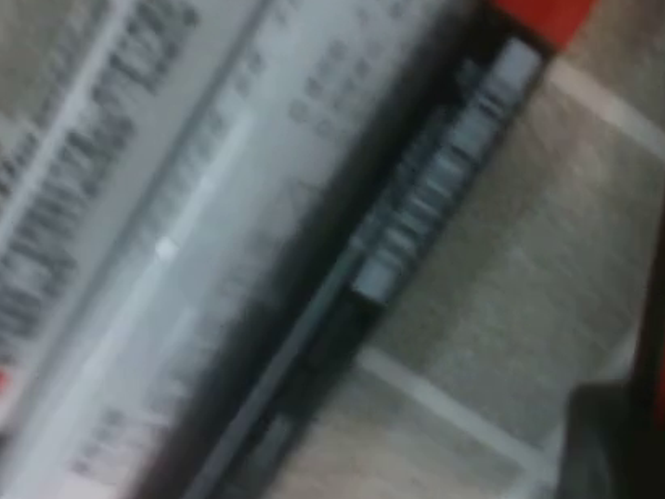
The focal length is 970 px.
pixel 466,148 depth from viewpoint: 0.108 m
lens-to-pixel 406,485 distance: 0.135 m
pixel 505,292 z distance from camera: 0.128 m
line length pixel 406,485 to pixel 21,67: 0.074 m
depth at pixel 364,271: 0.111 m
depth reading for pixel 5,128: 0.118 m
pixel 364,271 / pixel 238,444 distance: 0.026 m
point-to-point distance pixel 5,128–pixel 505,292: 0.066 m
